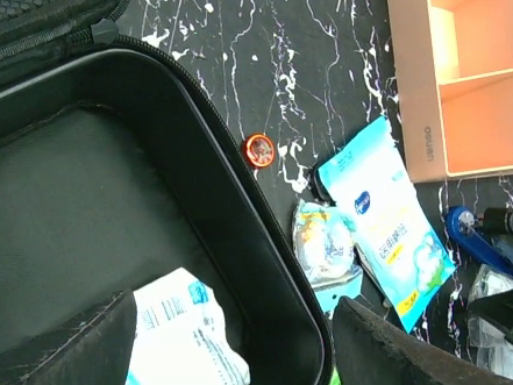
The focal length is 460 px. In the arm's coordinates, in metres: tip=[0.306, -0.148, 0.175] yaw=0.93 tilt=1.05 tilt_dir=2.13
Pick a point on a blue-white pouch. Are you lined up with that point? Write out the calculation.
Blue-white pouch: pixel (406, 259)
Going straight down, the gripper lands at: (100, 292)
Error right in the picture ≈ 0.266 m
Error up in the picture ≈ 0.028 m
Picture right, in the arm's axes = (cos(yaw), sin(yaw)) = (cos(0.93), sin(0.93)) = (0.598, 0.802)
Picture up, in the arm's axes = (-sin(yaw), cos(yaw)) = (-0.802, 0.598)
Move = error right × picture right + error up × picture up = 0.266 × (0.598, 0.802) + 0.028 × (-0.802, 0.598) = (0.137, 0.230) m
Goal = tip + move = (0.306, -0.148) + (0.137, 0.230) = (0.443, 0.082) m
Length of the move = √(0.137² + 0.230²) = 0.268 m
Lined up (within 0.02 m)? 0.268 ≥ 0.02, so no
